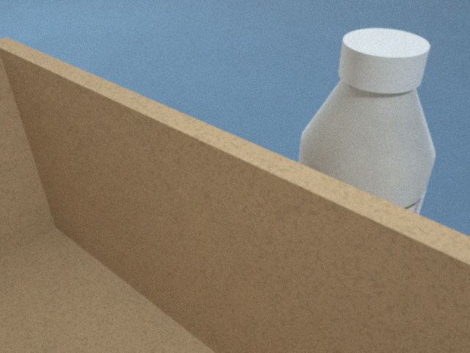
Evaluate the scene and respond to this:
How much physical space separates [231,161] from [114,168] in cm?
7.5

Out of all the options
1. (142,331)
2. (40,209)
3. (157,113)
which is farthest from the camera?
(40,209)

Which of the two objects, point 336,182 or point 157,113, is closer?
point 336,182

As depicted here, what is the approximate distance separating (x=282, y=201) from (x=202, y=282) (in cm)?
7.3

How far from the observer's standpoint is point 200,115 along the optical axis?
412mm

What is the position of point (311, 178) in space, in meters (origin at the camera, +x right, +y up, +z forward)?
(0.022, -0.001, 0.130)

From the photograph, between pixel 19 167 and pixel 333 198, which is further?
pixel 19 167

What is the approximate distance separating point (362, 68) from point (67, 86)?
119 mm

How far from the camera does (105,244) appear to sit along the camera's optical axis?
0.245 meters

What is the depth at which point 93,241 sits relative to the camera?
25.5 centimetres

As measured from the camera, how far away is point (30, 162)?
25.7 centimetres

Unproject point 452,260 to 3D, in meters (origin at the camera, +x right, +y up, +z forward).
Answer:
(0.051, -0.020, 0.105)

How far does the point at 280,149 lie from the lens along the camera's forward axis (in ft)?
1.198

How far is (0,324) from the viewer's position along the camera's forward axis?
0.229m

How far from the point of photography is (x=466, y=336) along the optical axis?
0.113 m

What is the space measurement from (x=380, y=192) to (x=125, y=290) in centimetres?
14.9

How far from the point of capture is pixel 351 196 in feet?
0.404

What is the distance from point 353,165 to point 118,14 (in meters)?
0.591

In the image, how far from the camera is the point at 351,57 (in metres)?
0.159

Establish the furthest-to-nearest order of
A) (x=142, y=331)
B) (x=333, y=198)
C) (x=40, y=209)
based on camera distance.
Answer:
1. (x=40, y=209)
2. (x=142, y=331)
3. (x=333, y=198)

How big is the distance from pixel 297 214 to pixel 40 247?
19.7 centimetres

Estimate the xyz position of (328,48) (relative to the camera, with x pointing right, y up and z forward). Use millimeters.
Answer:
(112, 153, 546)
